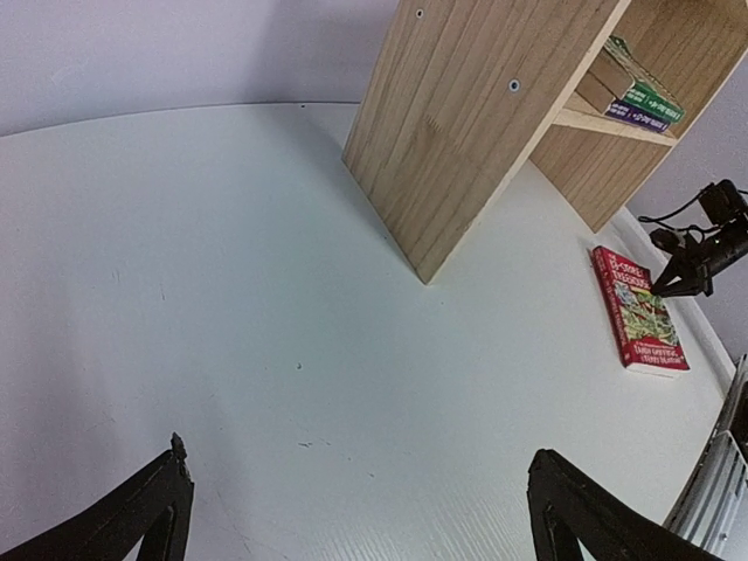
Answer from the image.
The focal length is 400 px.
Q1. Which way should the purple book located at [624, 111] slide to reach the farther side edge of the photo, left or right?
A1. left

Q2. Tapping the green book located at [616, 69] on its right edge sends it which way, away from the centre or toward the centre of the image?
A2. toward the centre

